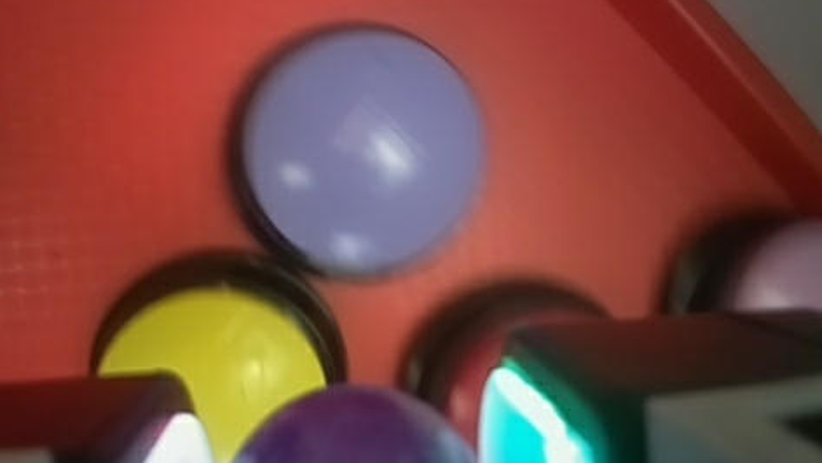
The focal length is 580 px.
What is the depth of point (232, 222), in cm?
19.3
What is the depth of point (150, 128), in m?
0.19
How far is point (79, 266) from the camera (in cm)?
18.8
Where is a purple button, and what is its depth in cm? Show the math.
Pixel: (362, 151)
Edges: (267, 69), (452, 234)
Span in the image = sqrt((452 - 267)^2 + (234 - 69)^2) = 248 px
Physical span: about 7.4 cm
Distance = focal length * physical span / span in the image = 580 * 7.4 / 248 = 17.3 cm
